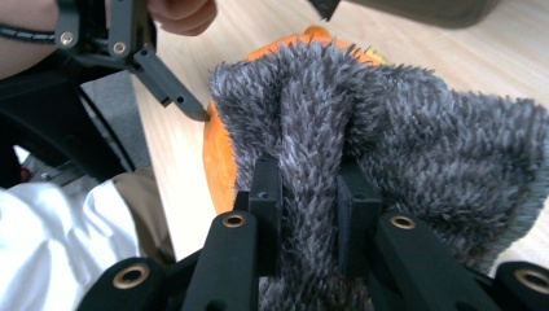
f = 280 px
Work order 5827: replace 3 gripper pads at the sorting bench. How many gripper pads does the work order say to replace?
3 gripper pads
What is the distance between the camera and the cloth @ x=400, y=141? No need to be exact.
Estimated at 9 cm.
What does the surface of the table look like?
Pale, with a light wood grain
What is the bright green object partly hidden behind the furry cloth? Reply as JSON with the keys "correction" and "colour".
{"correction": "The object partly hidden behind the furry cloth is not green.", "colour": "orange"}
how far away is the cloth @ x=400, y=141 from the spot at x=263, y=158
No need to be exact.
About 4 cm.
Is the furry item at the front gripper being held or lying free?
It is being held, pinched between the two black jaws.
